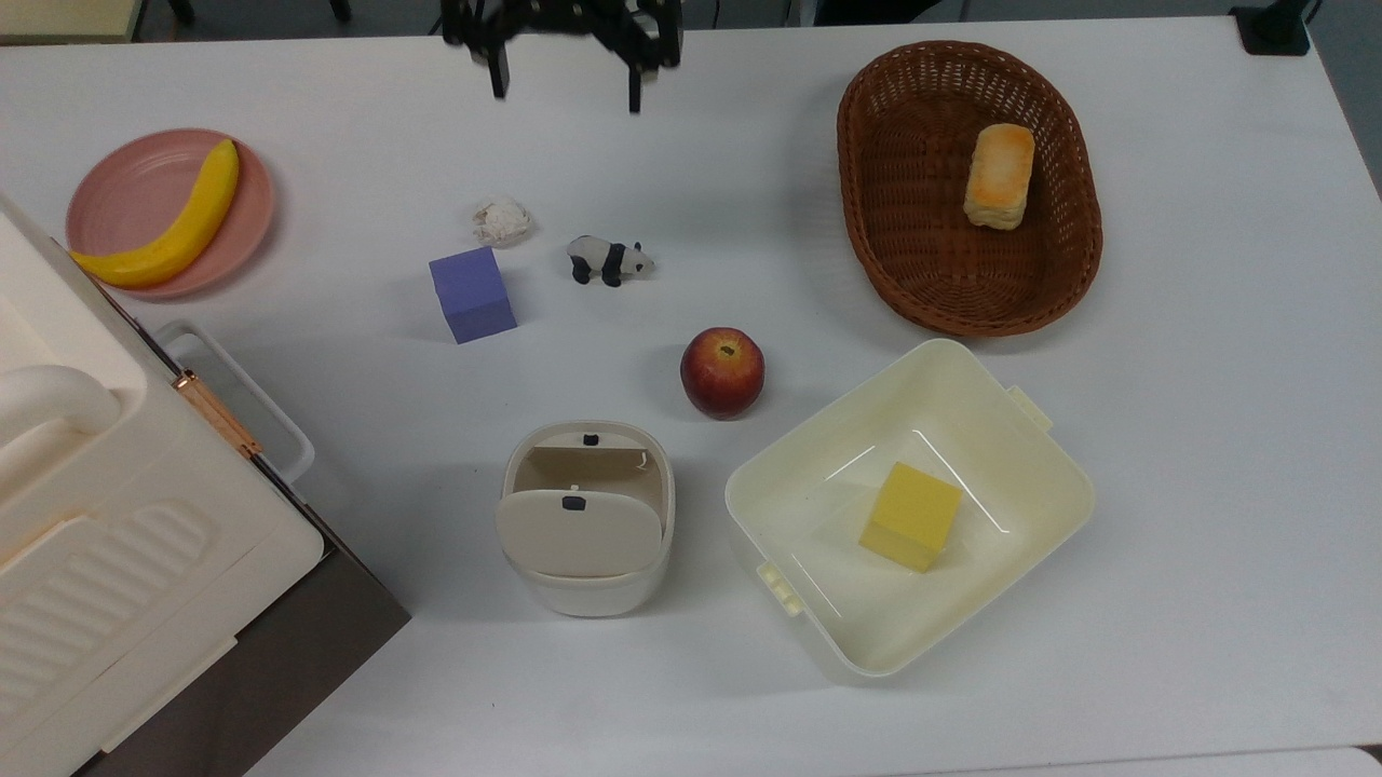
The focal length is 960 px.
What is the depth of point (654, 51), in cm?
61.1
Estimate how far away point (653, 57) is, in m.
0.613
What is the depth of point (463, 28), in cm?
60.2
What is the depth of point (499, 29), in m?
0.594
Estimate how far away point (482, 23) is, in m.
0.618
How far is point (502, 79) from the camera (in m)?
0.644
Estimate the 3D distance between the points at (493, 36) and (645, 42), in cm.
9.5
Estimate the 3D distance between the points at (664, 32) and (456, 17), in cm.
13.0
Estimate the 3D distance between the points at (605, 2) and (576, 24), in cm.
2.6
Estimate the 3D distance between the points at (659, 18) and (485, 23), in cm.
12.0
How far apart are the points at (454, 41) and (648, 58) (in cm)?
12.3
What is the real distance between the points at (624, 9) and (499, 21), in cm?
7.8
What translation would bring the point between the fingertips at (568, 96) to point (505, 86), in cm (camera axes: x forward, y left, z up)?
-0.4, 4.2, 0.5
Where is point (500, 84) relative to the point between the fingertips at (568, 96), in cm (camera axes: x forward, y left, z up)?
-1.5, 4.4, 0.3
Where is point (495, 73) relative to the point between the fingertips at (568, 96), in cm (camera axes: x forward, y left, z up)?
-2.6, 4.5, 0.7
